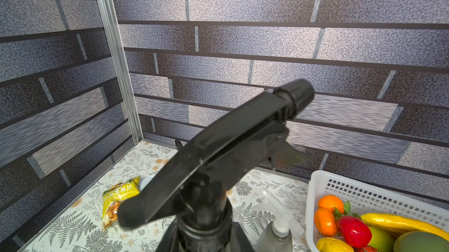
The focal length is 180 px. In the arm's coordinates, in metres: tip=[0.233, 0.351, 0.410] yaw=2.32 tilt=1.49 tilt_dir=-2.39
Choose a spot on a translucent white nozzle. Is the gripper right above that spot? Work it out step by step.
Translucent white nozzle: at (284, 222)
Spot straight below the gripper: below the picture
Error right in the picture ≈ 0.147 m
Error up in the picture ≈ 0.148 m
Picture right, in the arm's axes = (cos(yaw), sin(yaw)) = (cos(2.32), sin(2.32)) = (-0.681, 0.732)
Picture up, in the arm's axes = (-sin(yaw), cos(yaw)) = (-0.732, -0.681)
Move = error right × picture right + error up × picture up = 0.147 × (-0.681, 0.732) + 0.148 × (-0.732, -0.681) = (-0.208, 0.007) m
New position = tip + move = (0.233, 0.351) + (-0.208, 0.007) = (0.025, 0.358) m
Length of the move = √((-0.208)² + 0.007²) = 0.208 m
Lined up (within 0.02 m)? 0.208 ≥ 0.02, so no
